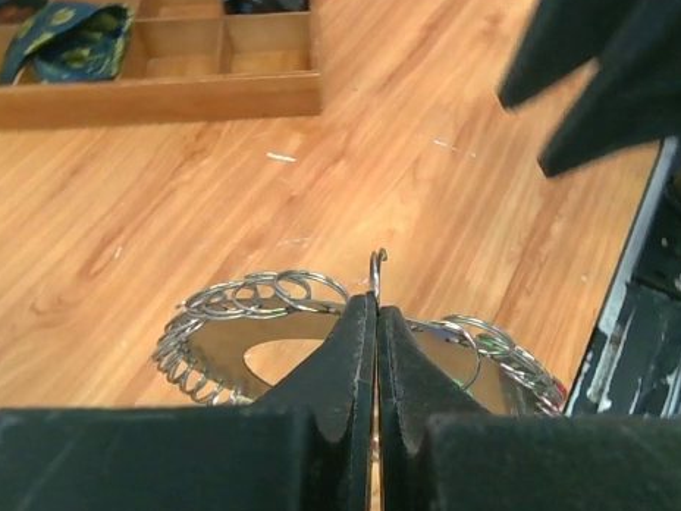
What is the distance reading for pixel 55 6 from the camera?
1.726 ft

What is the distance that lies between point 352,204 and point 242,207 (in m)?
0.092

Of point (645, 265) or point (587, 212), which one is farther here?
point (587, 212)

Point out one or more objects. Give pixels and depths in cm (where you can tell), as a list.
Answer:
- wooden compartment tray (121,99): 51.1 cm
- keyring (247,353)

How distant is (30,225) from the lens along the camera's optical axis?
48.3cm

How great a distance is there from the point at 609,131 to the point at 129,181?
0.414 meters

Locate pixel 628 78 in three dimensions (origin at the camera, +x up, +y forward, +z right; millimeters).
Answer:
(58, 178, 94)

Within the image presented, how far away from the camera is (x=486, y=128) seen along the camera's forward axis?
1.712 ft

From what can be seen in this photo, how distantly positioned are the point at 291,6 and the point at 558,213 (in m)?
0.313

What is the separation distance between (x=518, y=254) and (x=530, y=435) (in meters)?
0.436

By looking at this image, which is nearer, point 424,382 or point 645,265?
point 424,382

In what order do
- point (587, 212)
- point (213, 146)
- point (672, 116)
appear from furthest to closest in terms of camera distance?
point (213, 146) → point (587, 212) → point (672, 116)

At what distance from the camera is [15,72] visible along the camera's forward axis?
0.509 metres

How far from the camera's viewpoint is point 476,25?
601 mm

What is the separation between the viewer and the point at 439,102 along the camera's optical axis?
1.776 ft

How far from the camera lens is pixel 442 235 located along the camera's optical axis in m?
0.462

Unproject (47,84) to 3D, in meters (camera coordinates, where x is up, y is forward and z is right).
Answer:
(0.146, 0.500, -0.250)

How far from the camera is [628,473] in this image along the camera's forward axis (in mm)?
32
